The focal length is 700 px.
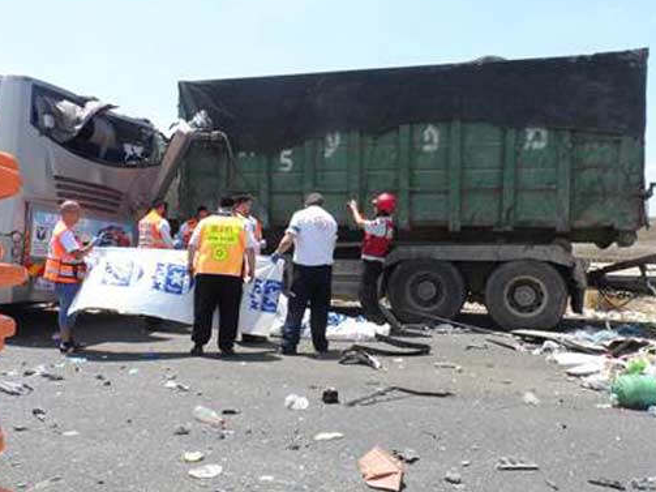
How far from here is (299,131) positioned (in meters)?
9.54

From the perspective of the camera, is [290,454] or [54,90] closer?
[290,454]

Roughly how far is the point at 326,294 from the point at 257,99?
3810 mm

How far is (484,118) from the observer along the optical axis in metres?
8.80

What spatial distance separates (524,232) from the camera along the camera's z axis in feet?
29.6

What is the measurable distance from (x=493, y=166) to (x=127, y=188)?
469 centimetres

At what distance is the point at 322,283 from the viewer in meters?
6.98

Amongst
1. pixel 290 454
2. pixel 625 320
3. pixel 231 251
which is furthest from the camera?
pixel 625 320

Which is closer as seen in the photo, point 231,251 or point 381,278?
point 231,251

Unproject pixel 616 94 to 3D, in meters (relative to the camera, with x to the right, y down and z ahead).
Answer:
(3.42, -1.80, 8.34)

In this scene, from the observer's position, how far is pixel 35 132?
7411 mm

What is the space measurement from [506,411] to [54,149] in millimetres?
5619

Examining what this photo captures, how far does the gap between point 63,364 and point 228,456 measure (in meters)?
3.00

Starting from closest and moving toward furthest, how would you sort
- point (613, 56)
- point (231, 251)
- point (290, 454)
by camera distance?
point (290, 454), point (231, 251), point (613, 56)

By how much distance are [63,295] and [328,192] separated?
3900mm

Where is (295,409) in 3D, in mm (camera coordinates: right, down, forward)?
(-213, 1066, 4546)

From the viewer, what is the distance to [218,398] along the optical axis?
4.81 meters

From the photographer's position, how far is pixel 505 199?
874 centimetres

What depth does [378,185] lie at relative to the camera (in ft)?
30.1

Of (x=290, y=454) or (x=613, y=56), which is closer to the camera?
(x=290, y=454)

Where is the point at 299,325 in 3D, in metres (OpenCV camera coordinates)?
(-0.28, 0.79, 6.88)

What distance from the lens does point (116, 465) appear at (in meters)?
3.41

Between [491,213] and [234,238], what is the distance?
368cm
